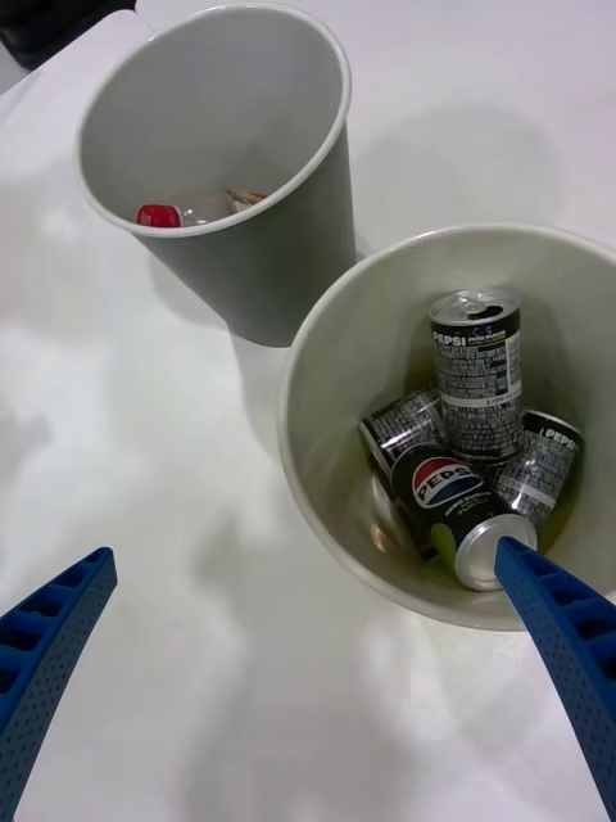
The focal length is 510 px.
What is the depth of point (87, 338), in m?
0.60
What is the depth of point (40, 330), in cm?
61.9
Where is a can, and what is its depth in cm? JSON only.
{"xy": [475, 347], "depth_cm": 29.6}
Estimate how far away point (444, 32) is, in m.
0.61
